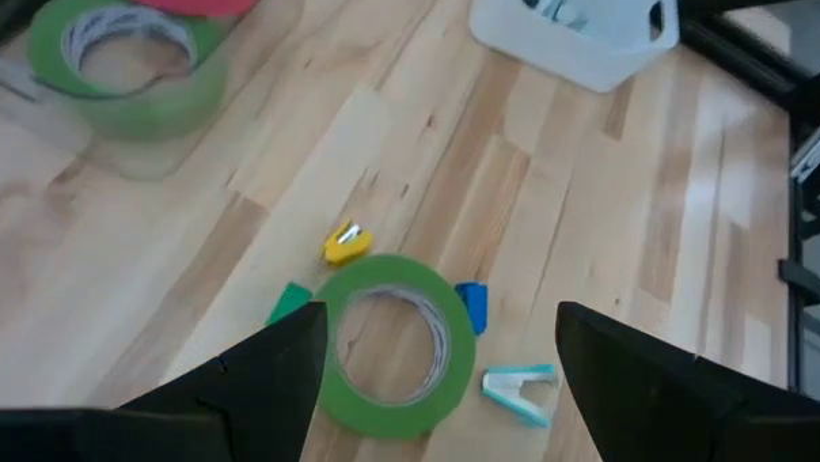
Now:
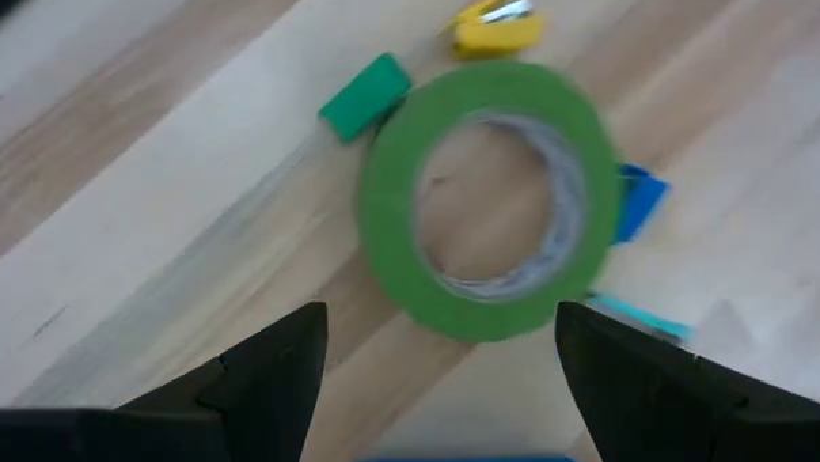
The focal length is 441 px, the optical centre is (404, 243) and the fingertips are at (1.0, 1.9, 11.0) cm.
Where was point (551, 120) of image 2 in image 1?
[403, 279]
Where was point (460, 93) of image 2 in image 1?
[342, 285]
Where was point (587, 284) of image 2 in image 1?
[473, 367]
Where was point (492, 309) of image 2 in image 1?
[422, 404]
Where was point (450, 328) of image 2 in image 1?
[403, 432]
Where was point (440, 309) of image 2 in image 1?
[390, 421]
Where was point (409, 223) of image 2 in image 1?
[342, 373]
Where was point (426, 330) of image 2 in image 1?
[389, 444]
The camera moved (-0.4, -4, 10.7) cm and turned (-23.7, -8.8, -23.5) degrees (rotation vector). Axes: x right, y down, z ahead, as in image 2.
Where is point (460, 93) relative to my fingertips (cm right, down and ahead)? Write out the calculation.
Same point in image 1: (342, 285)
Lens distortion: small, but the shift is too small to rely on once the turn is undone
Estimated depth ≈ 17.6 cm
Right of the camera = (x − centre x) × depth ÷ focal length = (460 − 404) × 17.6 ÷ 441 = 2.2 cm
Down from the camera = (y − centre y) × depth ÷ focal length = (93 − 243) × 17.6 ÷ 441 = -6.0 cm
Offset = (right, down, depth) − fingertips = (2.2, -6.0, 17.6) − (1.0, 1.9, 11.0) = (1.2, -7.9, 6.6) cm
Between the fingers? no
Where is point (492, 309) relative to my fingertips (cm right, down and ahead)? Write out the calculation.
Same point in image 1: (422, 404)
Lens distortion: small
With the camera's turn undone = (422, 404) rotated by (23.7, 8.8, 23.5) degrees = (460, 228)
Shift in y = 228 − 309 = -81 px
Pixels from centre = 228 − 243 = -15 px
Depth = (focal length × move down − pixels from centre × move ahead) ÷ shift = (441 × (-4) − (-15) × 10.7) ÷ (-81) = (-1764 − (-160.5)) ÷ (-81) = -1603.5 ÷ (-81) = 19.8 cm
Right of the camera = (x − centre x) × depth ÷ focal length = (492 − 404) × 19.8 ÷ 441 = 4.0 cm
Down from the camera = (y − centre y) × depth ÷ focal length = (309 − 243) × 19.8 ÷ 441 = 3.0 cm
Offset = (right, down, depth) − fingertips = (4.0, 3.0, 19.8) − (1.0, 1.9, 11.0) = (3.0, 1.1, 8.8) cm
Between the fingers? no
